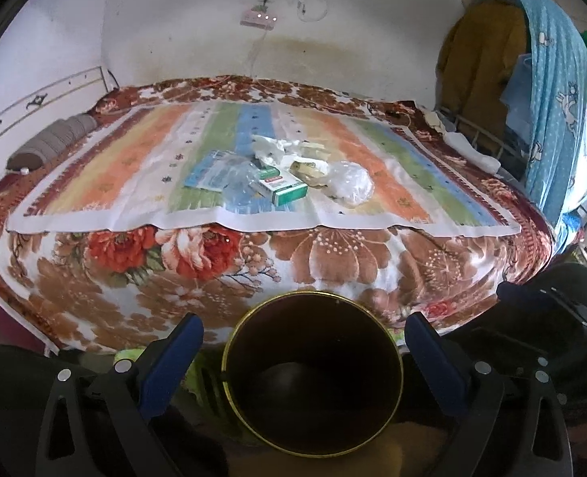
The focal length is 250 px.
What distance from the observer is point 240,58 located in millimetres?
1079

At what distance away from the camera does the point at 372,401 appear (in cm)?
30.4

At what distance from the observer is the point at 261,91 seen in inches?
43.76

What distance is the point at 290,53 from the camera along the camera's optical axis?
1090 millimetres

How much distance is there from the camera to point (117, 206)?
0.36 metres

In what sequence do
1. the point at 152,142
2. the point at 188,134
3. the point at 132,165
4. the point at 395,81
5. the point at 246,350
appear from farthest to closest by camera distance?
the point at 395,81 > the point at 188,134 > the point at 152,142 > the point at 132,165 > the point at 246,350

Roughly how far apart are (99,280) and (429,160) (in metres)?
1.09

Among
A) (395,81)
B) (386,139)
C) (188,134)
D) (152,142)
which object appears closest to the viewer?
(152,142)

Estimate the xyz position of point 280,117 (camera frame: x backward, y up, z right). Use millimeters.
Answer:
(-859, 460, -52)

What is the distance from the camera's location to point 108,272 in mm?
311

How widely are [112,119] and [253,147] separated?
2.600 ft

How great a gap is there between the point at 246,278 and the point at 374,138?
31.46 inches

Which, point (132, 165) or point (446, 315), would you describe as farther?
point (446, 315)

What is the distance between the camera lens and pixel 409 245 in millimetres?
412

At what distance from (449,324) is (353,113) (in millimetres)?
1059

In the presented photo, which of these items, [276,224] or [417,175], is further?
[417,175]

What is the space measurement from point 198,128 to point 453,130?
1.36m

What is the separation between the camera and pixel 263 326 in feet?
1.22

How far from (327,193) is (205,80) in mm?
1151

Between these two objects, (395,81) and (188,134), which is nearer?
(188,134)

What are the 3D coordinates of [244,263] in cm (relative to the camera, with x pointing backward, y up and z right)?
(-34.9, -3.5, -7.1)

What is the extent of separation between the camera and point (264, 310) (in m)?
0.35

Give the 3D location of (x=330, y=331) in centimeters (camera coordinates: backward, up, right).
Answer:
(-41.5, -16.5, 6.5)
